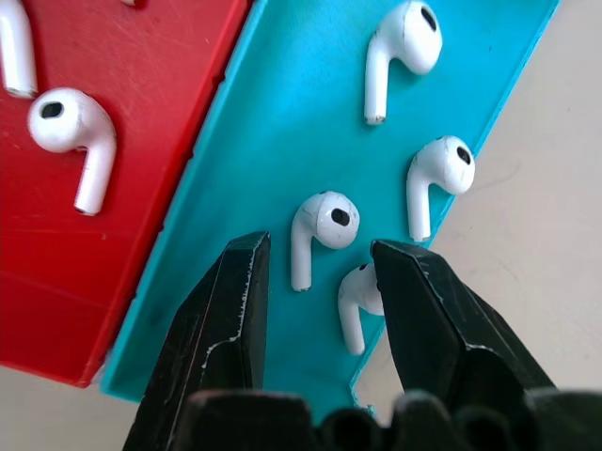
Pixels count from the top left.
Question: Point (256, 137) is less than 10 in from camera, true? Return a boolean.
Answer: True

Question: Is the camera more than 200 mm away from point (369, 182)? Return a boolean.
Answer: False

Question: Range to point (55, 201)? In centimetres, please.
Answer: Roughly 9.8 cm.

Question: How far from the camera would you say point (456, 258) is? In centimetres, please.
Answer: Approximately 12.1 cm.

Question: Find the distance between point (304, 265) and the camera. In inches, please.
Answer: The camera is 4.1 in from point (304, 265).

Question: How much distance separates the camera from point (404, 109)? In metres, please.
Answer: It's 0.110 m away.

